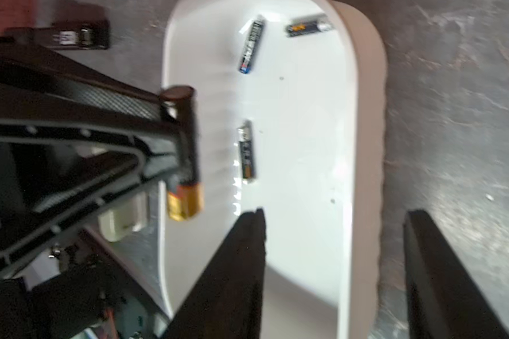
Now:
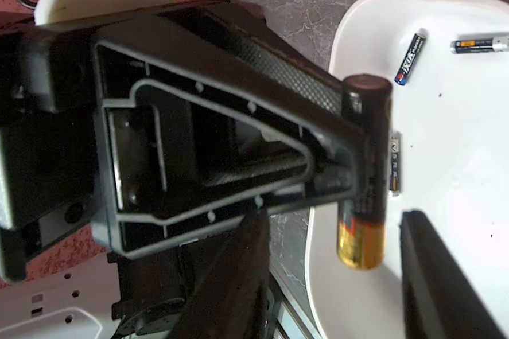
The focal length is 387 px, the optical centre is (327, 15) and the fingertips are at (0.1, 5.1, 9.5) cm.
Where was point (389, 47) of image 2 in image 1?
[230, 38]
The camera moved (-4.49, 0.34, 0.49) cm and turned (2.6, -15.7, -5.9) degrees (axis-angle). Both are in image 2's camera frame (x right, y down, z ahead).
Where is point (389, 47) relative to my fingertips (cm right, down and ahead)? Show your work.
In image 1: (230, 38)
Lens distortion: small
Corrected for the turn = (230, 38) rotated by (-2.6, 15.7, 5.9) degrees = (335, 50)
Disparity in x = 335 − 389 = -54 px
Pixels from centre = 335 − 327 = 8 px
Depth = (focal length × move right − pixels from centre × move ahead) / disparity = (387 × (-4.49) − 8 × 0.49) / (-54) = (-1737.63 − 3.92) / (-54) = -1741.55 / (-54) = 32.3 cm
Right of the camera ≈ 5.2 cm
Down from the camera ≈ 2.5 cm
From the fingertips = (right, down, depth) − fingertips = (5.2, 2.5, 32.3) − (0.1, 5.1, 9.5) = (5.1, -2.6, 22.8) cm
Is that point where the fingertips would close? no
